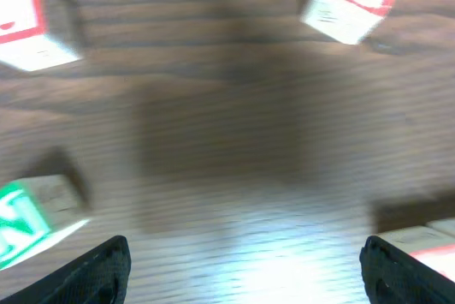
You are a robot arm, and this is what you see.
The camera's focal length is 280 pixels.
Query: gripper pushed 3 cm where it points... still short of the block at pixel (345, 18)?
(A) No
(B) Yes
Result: B
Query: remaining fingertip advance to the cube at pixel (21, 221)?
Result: 2.2 cm
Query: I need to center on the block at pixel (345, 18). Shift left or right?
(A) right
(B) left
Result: A
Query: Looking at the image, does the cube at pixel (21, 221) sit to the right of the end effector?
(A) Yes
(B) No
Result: B
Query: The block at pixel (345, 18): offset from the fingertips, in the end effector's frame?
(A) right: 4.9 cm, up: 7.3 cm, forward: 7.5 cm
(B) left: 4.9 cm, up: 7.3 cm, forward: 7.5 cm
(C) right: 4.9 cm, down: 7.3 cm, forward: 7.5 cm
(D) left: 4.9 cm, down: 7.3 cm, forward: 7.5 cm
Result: A
